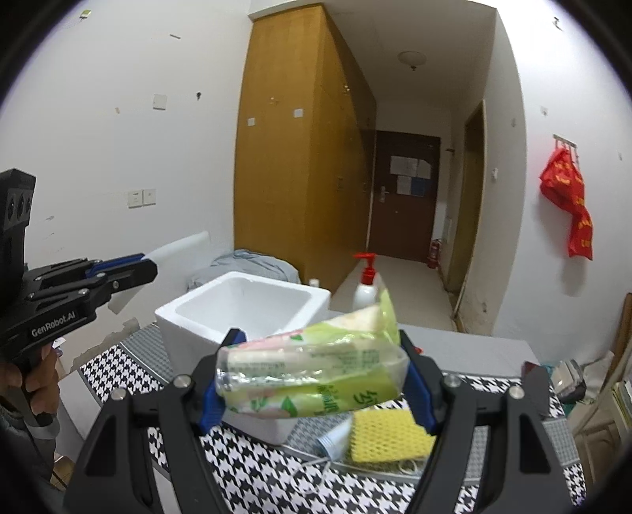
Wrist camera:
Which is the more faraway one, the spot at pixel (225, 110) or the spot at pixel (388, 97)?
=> spot at pixel (388, 97)
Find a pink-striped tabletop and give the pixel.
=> no pink-striped tabletop in this image
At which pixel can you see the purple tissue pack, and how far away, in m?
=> not in this picture
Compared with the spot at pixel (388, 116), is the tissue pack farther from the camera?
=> no
